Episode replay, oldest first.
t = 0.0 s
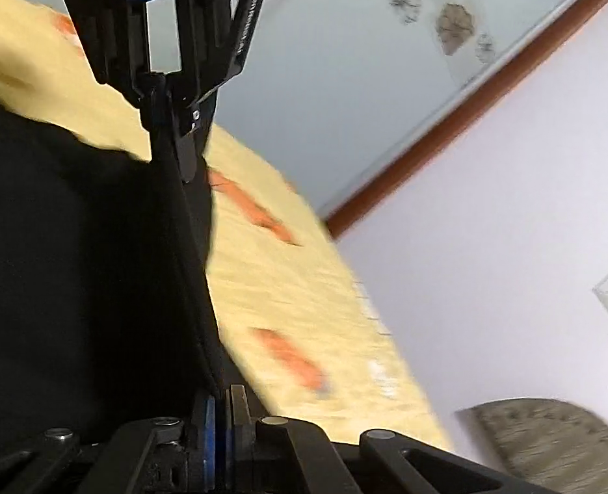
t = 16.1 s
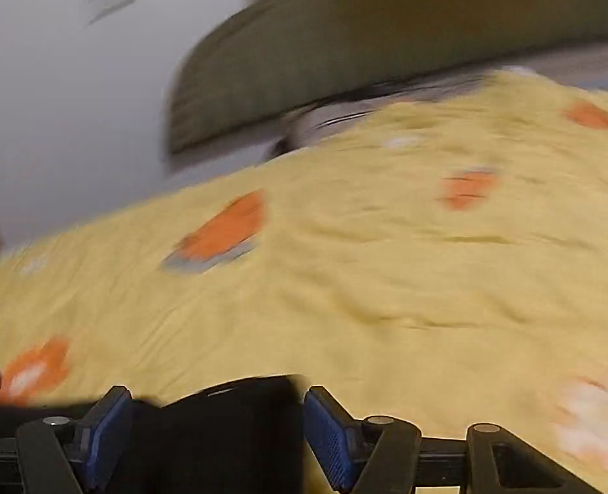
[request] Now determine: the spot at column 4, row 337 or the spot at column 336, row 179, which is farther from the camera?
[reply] spot at column 336, row 179
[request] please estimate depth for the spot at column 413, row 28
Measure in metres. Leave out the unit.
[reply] 1.28
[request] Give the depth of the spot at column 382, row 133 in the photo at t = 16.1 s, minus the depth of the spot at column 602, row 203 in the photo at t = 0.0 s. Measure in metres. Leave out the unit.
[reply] -0.56
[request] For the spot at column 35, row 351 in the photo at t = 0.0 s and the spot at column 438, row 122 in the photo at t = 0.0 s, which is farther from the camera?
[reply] spot at column 438, row 122 in the photo at t = 0.0 s
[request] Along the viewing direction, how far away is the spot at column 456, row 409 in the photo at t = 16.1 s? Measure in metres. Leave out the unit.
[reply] 0.20
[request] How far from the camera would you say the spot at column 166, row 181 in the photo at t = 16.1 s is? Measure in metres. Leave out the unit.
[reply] 1.44
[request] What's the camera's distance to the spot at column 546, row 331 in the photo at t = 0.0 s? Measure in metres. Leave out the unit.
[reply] 1.23
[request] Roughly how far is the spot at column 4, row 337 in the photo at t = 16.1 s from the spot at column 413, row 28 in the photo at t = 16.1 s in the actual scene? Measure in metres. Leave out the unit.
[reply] 1.28
